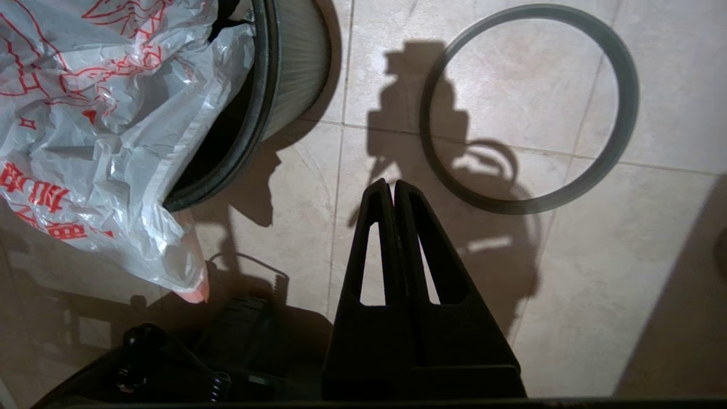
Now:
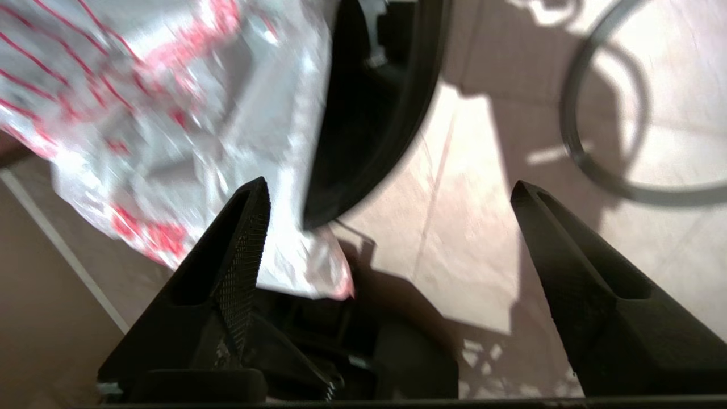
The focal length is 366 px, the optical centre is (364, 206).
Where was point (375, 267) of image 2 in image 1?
[290, 302]
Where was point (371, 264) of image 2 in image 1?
[286, 300]
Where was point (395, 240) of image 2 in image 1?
[305, 272]
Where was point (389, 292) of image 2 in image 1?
[306, 331]
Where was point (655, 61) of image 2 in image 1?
[478, 97]
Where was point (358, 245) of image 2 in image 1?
[272, 281]
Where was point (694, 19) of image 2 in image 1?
[493, 67]
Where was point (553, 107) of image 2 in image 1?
[415, 136]
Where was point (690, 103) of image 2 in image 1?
[511, 127]
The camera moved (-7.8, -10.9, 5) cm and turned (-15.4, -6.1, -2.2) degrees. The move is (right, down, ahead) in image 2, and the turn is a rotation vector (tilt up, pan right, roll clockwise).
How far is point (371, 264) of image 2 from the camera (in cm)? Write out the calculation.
Same point in image 1: (286, 300)
Lens distortion: small
Corrected for the turn = (286, 300) rotated by (15.4, 6.1, 2.2) degrees = (326, 197)
Disparity in y = 197 - 264 = -67 px
Pixels from centre = 197 - 206 = -9 px
Depth = (focal length · move down - pixels from centre · move ahead) / disparity = (366 · (-10.9) - (-9) · 5) / (-67) = (-3989.4 - (-45)) / (-67) = -3944.4 / (-67) = 58.9 cm
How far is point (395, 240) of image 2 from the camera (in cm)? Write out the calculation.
Same point in image 1: (305, 272)
Lens distortion: small
Corrected for the turn = (305, 272) rotated by (15.4, 6.1, 2.2) degrees = (345, 171)
Disparity in y = 171 - 240 = -69 px
Pixels from centre = 171 - 206 = -35 px
Depth = (focal length · move down - pixels from centre · move ahead) / disparity = (366 · (-10.9) - (-35) · 5) / (-69) = (-3989.4 - (-175)) / (-69) = -3814.4 / (-69) = 55.3 cm
